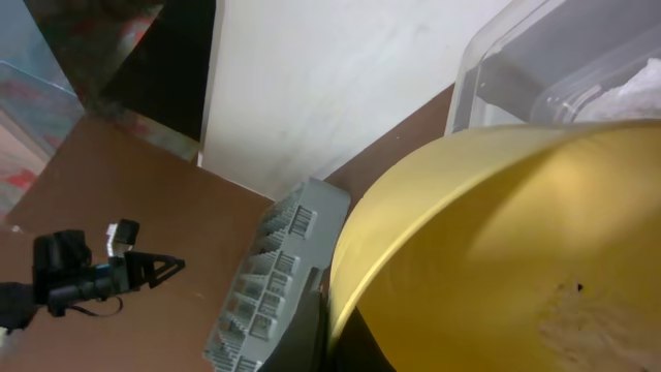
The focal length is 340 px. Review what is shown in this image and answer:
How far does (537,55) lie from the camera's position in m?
0.281

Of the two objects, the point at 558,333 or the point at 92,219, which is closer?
the point at 558,333

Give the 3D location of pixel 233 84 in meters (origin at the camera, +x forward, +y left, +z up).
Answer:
(0.718, 0.201, 0.217)

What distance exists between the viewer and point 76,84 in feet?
3.672

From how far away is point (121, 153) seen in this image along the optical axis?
115.7cm

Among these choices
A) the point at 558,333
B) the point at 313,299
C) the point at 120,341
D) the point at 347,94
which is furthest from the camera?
the point at 120,341

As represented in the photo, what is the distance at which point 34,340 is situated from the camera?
0.953 metres

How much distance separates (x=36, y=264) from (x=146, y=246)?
572 mm

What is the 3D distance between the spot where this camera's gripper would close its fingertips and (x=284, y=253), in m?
0.550

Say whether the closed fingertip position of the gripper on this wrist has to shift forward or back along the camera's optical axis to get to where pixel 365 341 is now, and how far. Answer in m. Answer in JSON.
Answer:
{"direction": "back", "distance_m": 0.030}

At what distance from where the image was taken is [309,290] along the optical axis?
62.8cm

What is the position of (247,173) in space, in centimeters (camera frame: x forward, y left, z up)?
(114.3, 27.3, 4.1)

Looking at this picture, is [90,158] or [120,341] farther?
[90,158]

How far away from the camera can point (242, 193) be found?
49.78 inches

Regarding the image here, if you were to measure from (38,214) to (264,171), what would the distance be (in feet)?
2.338

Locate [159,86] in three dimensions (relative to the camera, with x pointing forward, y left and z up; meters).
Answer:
(0.985, 0.497, 0.292)

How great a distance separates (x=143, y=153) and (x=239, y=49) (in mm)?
762

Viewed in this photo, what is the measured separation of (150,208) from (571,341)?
1.239 meters

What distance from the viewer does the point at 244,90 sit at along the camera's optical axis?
0.724 m

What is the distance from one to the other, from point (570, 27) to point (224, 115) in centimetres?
74.4

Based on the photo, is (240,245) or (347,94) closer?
(347,94)

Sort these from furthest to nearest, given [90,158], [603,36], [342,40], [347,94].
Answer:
[90,158]
[347,94]
[342,40]
[603,36]

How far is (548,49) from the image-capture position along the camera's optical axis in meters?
0.276

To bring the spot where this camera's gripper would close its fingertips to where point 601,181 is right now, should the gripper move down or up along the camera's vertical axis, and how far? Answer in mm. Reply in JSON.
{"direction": "up", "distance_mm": 36}

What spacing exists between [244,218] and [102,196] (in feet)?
1.535

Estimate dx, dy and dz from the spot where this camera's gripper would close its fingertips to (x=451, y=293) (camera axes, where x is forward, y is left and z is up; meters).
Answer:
(0.038, -0.049, -0.008)

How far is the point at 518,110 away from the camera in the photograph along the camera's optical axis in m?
0.277
